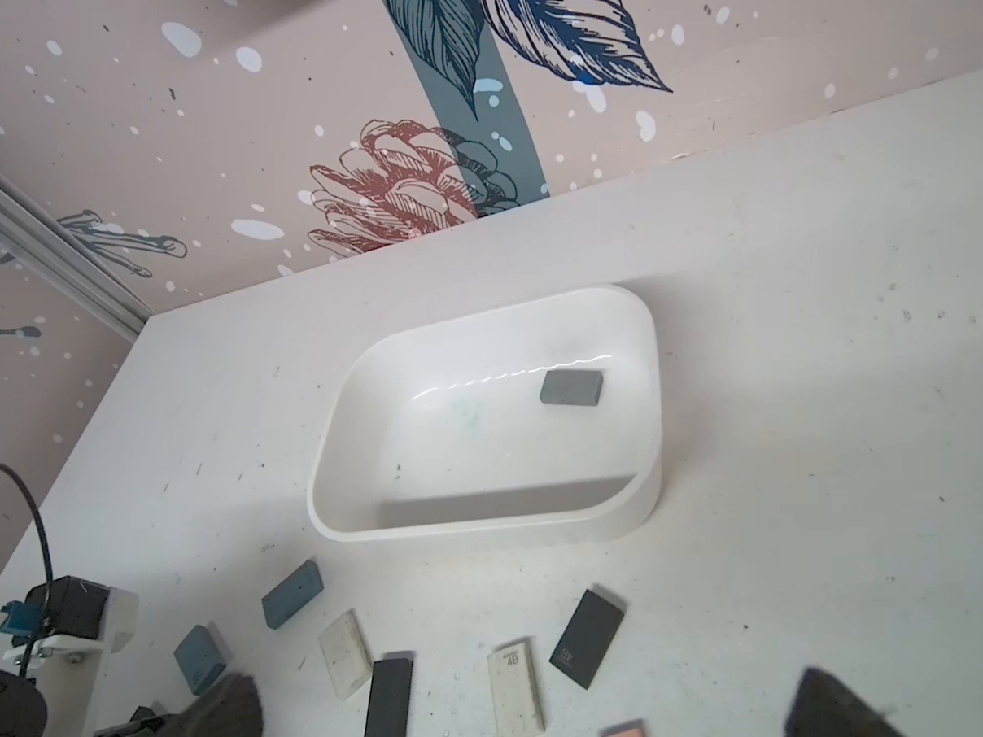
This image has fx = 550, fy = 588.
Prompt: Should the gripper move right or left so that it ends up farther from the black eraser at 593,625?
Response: left

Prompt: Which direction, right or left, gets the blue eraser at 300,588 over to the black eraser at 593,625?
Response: right

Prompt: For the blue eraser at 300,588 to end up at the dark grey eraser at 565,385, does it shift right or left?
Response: right

